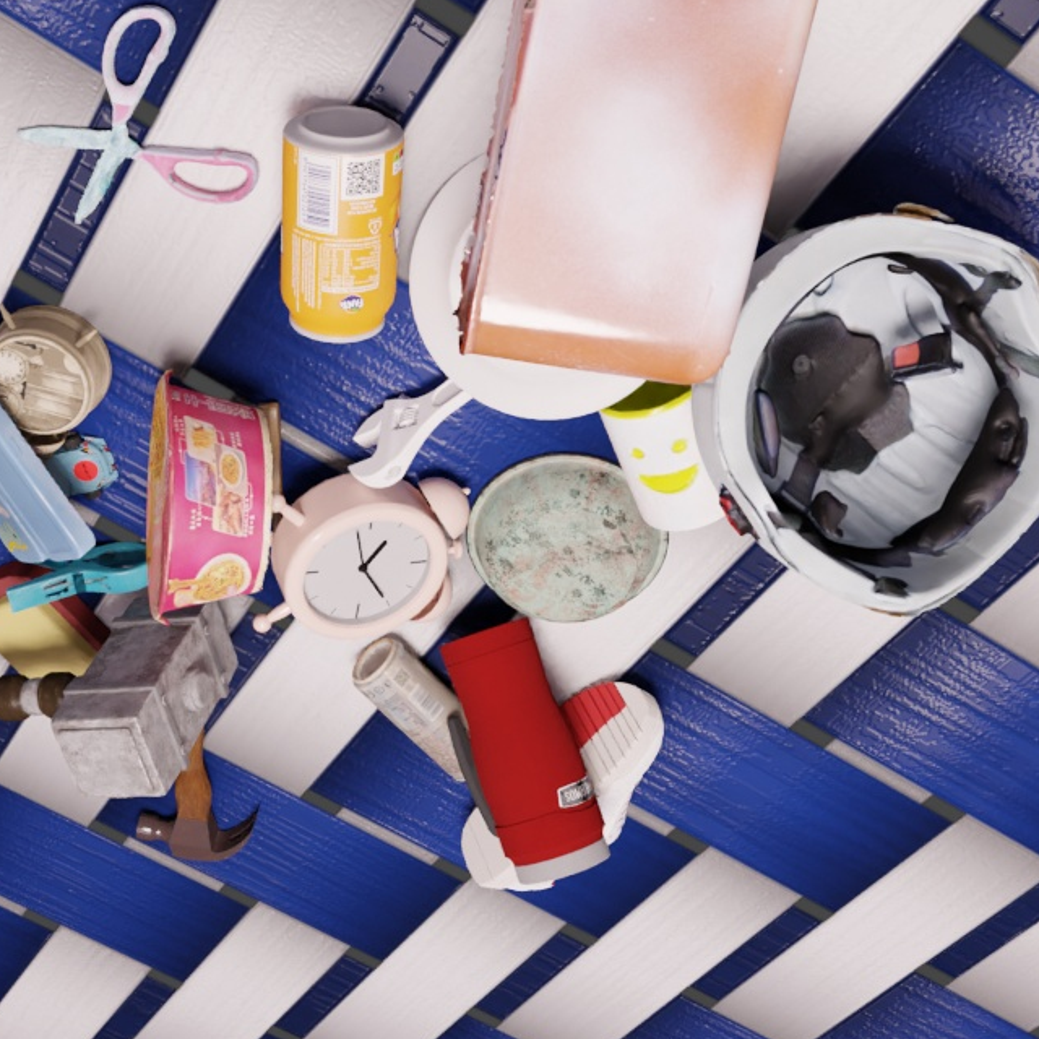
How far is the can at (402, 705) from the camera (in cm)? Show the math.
Opposite edges: (353, 663), (464, 775)
Real span across the line of sight: about 13.3 cm
Span in pixels = sqrt((464 - 353)^2 + (775 - 663)^2) = 158 px
Focal length: about 1490 px
Distance = focal length * real span / span in pixels = 1490 * 13.3 / 158 = 125.4 cm
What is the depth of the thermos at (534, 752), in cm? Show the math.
Opposite edges: (478, 631), (563, 877)
Real span across the line of sight: about 20.9 cm
Span in pixels = sqrt((563 - 478)^2 + (877 - 631)^2) = 260 px
Distance = focal length * real span / span in pixels = 1490 * 20.9 / 260 = 119.8 cm
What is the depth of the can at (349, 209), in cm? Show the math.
Opposite edges: (343, 105), (339, 343)
Real span across the line of sight: about 16.0 cm
Span in pixels = sqrt((343 - 339)^2 + (343 - 105)^2) = 238 px
Distance = focal length * real span / span in pixels = 1490 * 16.0 / 238 = 100.2 cm
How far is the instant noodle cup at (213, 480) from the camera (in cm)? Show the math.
Opposite edges: (168, 371), (162, 619)
Real span across the line of sight: about 18.4 cm
Span in pixels = sqrt((168 - 162)^2 + (619 - 371)^2) = 248 px
Distance = focal length * real span / span in pixels = 1490 * 18.4 / 248 = 110.5 cm
